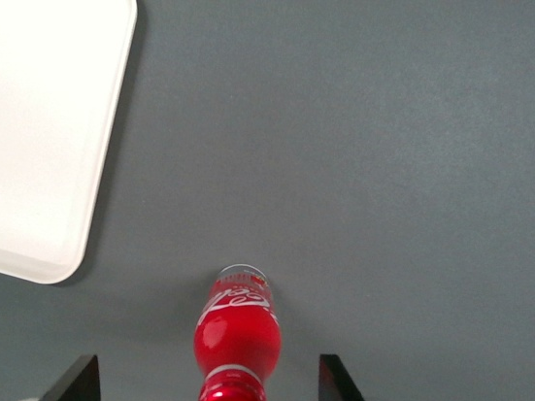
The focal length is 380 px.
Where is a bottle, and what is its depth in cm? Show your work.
Pixel: (238, 332)
Edges: (196, 357), (278, 357)
Size in pixels = 278 − 196 = 82 px
Real size ≈ 4.6 cm
Depth = focal length × real size / size in pixels = 380 × 4.6 / 82 = 21.3 cm
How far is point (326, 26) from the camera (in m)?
0.303
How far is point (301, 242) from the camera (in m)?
0.324
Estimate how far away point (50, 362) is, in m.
0.341
